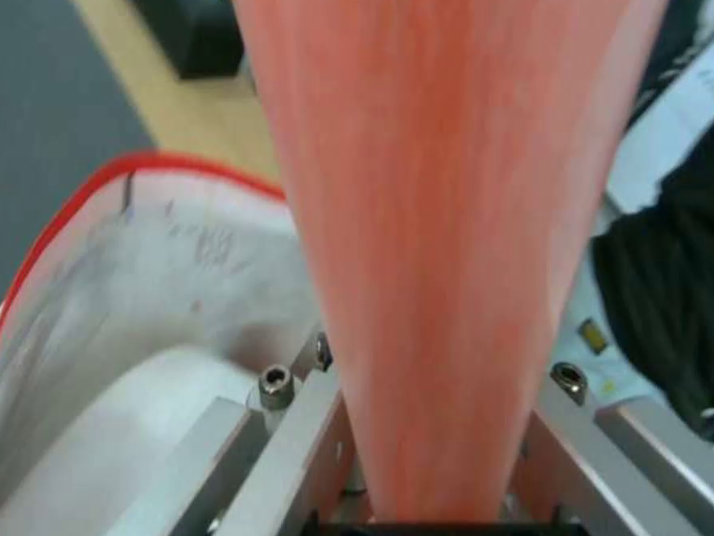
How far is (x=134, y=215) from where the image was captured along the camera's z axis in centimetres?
18.8

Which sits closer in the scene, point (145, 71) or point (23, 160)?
point (23, 160)

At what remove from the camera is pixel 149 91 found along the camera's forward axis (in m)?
0.579

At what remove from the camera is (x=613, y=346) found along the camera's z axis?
0.718 m

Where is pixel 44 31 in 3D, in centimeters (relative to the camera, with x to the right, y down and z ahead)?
(-42.1, -23.9, 52.3)

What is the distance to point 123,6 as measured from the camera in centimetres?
63.3

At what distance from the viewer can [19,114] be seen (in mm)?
450

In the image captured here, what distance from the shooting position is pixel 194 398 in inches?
9.33

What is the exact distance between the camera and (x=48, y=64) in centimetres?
50.2

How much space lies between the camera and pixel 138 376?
226 millimetres

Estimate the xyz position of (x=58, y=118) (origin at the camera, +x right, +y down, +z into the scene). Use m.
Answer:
(-0.366, -0.137, 0.475)

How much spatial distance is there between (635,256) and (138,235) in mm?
830

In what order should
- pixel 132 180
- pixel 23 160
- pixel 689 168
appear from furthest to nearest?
pixel 689 168 → pixel 23 160 → pixel 132 180

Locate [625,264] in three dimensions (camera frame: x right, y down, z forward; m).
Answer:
(0.511, -0.004, 0.731)

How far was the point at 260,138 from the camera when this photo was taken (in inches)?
26.50

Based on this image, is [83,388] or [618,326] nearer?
[83,388]

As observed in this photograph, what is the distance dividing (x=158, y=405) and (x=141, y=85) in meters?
0.483

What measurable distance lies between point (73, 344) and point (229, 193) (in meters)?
0.096

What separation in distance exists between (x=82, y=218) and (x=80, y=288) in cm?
3.2

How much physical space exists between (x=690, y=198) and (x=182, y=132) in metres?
0.846

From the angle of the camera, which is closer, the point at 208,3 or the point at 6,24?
the point at 6,24

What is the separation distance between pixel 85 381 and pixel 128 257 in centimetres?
5.7

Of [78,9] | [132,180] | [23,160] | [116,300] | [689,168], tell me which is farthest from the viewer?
[689,168]
